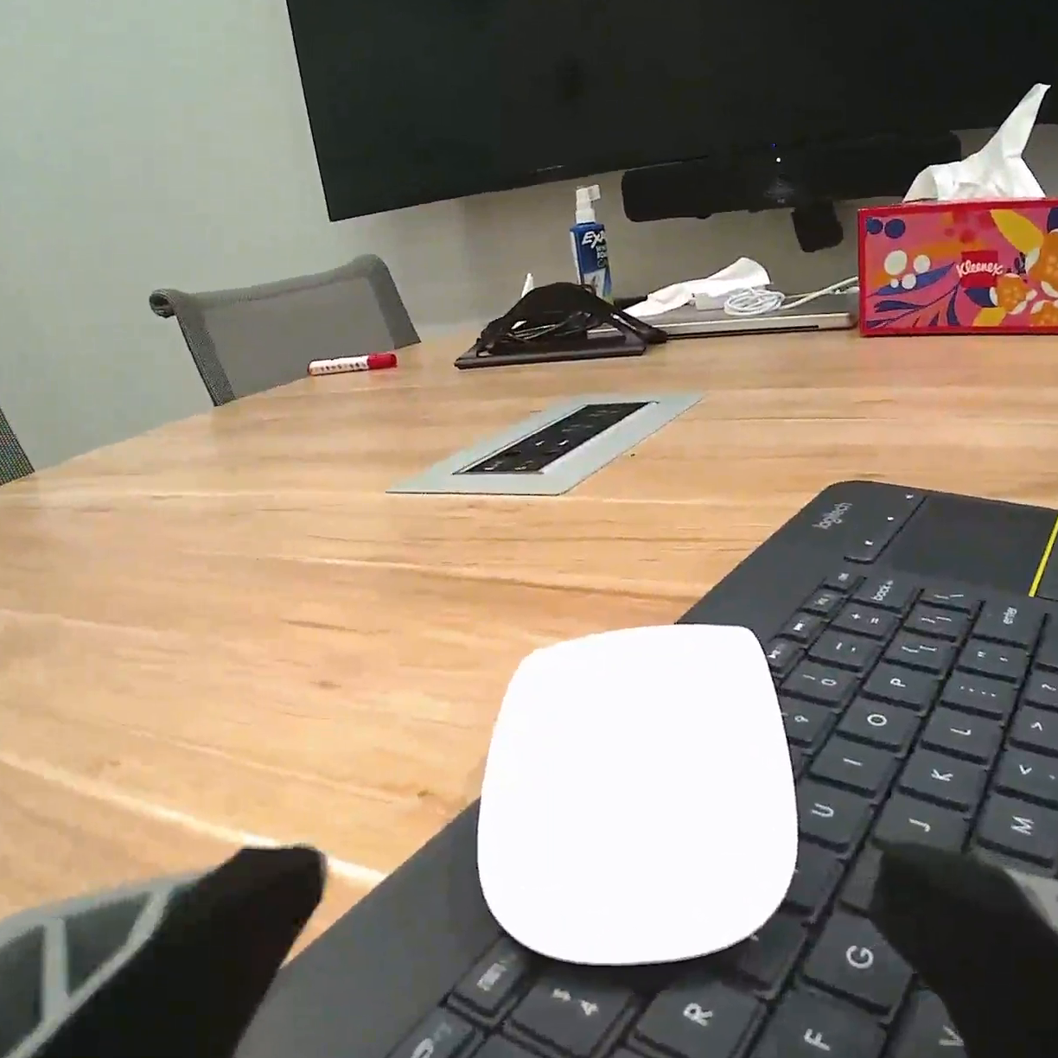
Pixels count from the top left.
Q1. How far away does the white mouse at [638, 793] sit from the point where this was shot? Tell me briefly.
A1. The white mouse at [638, 793] sits 16.7 centimeters from the camera.

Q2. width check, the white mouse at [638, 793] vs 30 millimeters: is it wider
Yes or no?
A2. Yes

